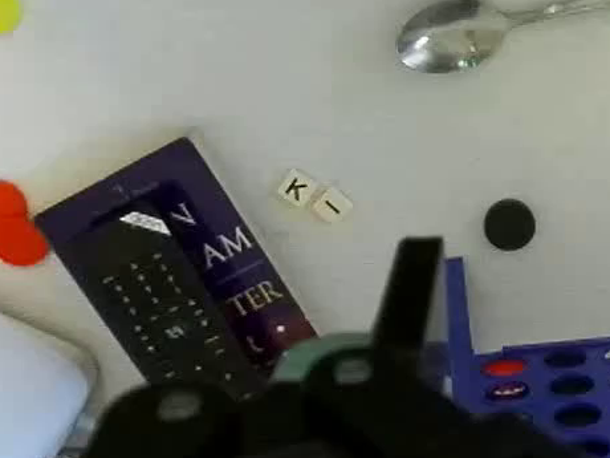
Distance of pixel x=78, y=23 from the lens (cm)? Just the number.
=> 59.2
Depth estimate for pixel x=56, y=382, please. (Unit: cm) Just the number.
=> 61.8
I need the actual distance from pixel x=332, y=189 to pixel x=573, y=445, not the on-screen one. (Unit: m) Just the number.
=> 0.219
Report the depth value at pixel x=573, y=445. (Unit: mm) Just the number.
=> 470
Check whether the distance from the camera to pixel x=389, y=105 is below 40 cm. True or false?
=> false
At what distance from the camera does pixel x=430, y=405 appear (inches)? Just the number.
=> 4.3
